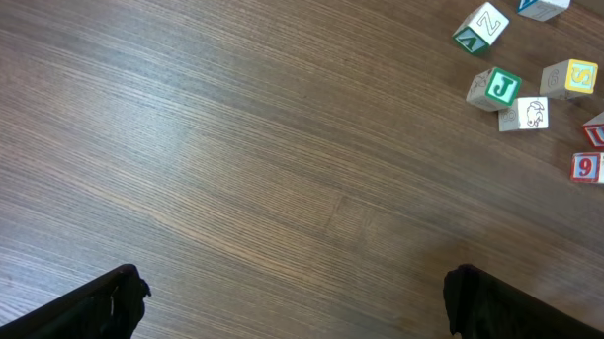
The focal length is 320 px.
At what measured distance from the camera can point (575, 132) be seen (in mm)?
347

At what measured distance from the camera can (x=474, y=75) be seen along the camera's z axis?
337 millimetres

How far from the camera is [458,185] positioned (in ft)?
1.102

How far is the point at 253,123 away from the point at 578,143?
1.150 feet

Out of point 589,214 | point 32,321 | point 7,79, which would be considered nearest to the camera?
point 32,321

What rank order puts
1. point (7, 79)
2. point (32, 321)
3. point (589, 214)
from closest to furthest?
point (32, 321), point (7, 79), point (589, 214)

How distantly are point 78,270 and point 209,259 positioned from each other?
124 mm

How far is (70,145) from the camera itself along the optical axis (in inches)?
11.89

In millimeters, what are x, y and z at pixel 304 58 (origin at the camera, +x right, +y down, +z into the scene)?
(3, -111, 321)

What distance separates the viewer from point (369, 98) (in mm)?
327

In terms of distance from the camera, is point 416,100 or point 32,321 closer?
point 32,321

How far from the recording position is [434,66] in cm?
33.3

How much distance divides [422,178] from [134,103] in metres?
0.297

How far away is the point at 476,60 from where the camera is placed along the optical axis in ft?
1.105

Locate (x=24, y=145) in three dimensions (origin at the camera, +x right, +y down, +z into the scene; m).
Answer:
(-0.263, -0.022, 0.298)

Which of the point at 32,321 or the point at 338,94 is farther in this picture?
the point at 338,94

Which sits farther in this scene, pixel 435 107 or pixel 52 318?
pixel 435 107

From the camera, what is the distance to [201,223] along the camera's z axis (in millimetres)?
314

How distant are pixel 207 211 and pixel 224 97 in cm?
11.4

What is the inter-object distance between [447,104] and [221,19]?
9.65 inches

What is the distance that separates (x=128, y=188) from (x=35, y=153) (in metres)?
0.092

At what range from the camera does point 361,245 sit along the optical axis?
328 mm

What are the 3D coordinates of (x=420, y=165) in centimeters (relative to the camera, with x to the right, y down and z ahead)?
(12.2, -0.4, 33.2)
